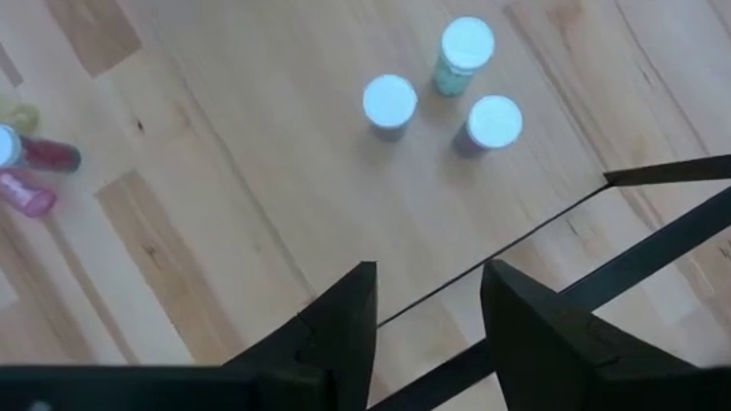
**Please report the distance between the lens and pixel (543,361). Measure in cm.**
approx. 6.9 centimetres

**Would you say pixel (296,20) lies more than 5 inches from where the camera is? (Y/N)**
Y

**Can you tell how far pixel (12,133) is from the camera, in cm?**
approx. 27.7 centimetres

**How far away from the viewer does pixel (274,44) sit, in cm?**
approx. 28.2 centimetres

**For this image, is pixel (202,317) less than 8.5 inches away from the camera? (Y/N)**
N

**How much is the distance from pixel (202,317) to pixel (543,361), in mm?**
approx. 303 millimetres

